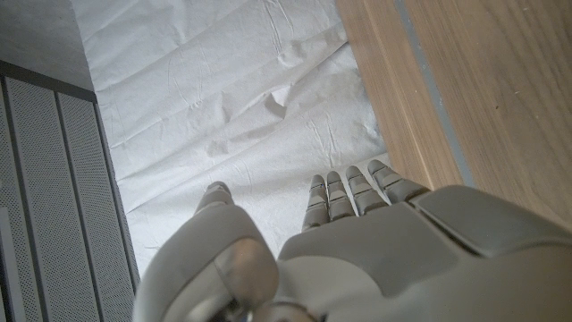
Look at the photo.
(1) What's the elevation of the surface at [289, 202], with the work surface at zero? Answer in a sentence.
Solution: Its height is 284 millimetres.
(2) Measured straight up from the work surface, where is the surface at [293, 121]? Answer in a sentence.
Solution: It's 208 millimetres up.
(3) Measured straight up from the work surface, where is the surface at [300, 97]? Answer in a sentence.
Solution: Its height is 169 millimetres.
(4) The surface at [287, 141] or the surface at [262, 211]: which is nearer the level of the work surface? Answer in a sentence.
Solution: The surface at [287, 141] is lower.
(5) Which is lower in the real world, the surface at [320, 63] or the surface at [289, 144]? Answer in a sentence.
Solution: It's the surface at [320, 63].
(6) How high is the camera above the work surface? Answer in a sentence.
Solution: The camera is at 154 millimetres.
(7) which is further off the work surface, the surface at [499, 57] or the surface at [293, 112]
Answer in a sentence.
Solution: It's the surface at [293, 112].
